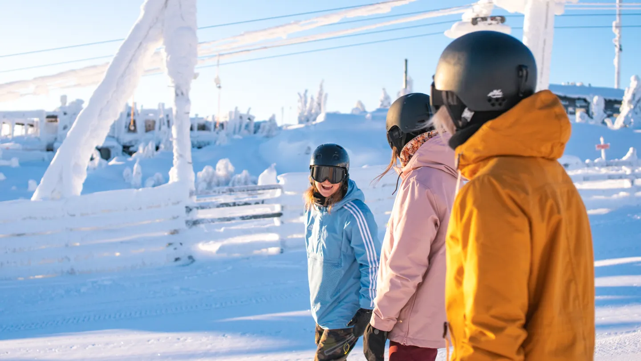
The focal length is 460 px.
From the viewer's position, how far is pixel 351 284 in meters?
2.35

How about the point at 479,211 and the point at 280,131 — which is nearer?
the point at 479,211

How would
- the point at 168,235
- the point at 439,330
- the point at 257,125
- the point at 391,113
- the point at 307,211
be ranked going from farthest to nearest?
the point at 257,125 → the point at 168,235 → the point at 307,211 → the point at 391,113 → the point at 439,330

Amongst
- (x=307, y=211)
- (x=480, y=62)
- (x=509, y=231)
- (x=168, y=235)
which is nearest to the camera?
(x=509, y=231)

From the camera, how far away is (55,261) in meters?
5.75

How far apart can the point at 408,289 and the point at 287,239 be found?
540 cm

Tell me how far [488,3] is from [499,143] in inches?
343

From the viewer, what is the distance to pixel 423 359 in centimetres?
182

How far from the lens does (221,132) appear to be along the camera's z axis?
39.0 meters

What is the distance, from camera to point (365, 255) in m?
2.29

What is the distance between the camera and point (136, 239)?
20.2ft

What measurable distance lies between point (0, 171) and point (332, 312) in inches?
999

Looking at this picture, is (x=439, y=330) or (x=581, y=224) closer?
(x=581, y=224)

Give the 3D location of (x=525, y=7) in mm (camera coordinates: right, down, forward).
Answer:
(3944, -3334, 8805)

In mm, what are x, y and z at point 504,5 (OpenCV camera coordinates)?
(3587, -3405, 8898)

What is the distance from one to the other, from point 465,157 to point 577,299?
431 millimetres

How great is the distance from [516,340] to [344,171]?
161 centimetres

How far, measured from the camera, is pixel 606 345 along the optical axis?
3281 millimetres

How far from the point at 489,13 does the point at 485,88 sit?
341 inches

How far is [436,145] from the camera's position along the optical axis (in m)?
1.86

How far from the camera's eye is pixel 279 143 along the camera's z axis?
32.8 meters

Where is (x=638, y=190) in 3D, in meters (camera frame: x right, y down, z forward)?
(7.16, 0.23, 10.28)

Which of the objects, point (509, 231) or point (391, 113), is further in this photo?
point (391, 113)
